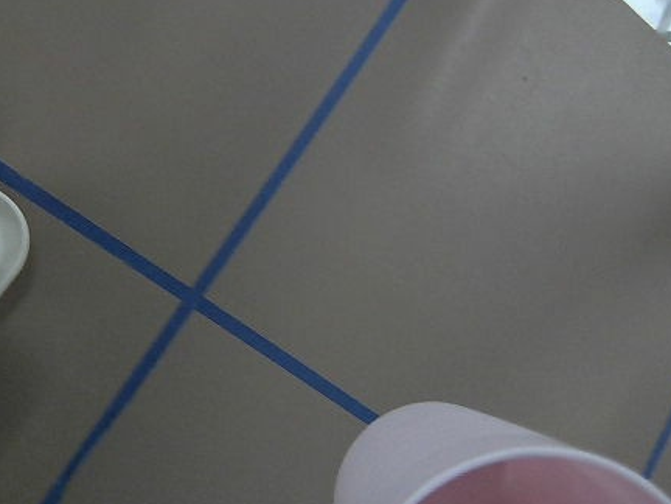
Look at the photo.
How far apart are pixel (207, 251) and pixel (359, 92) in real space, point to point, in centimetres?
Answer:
15.9 cm
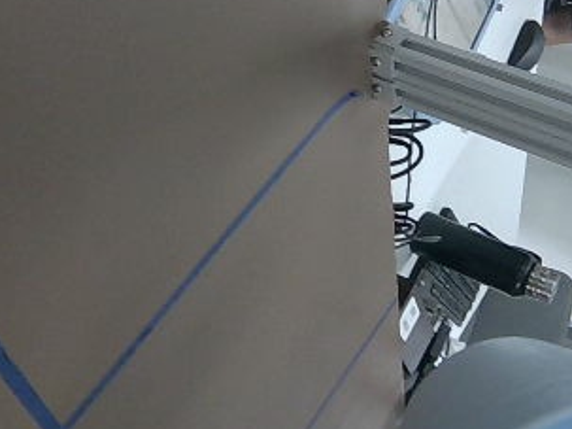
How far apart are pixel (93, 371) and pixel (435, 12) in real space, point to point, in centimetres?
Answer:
60.4 cm
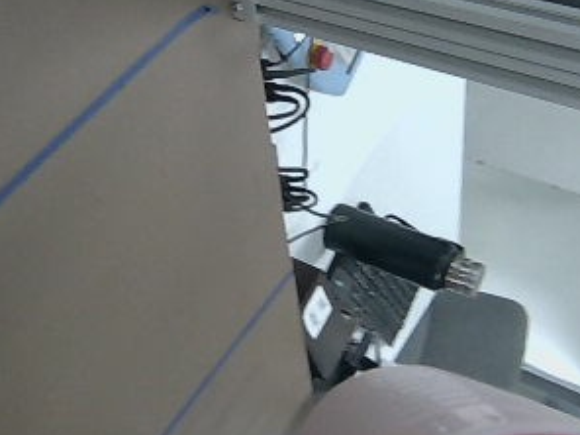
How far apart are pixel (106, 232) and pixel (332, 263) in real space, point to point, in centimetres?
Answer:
72.6 cm
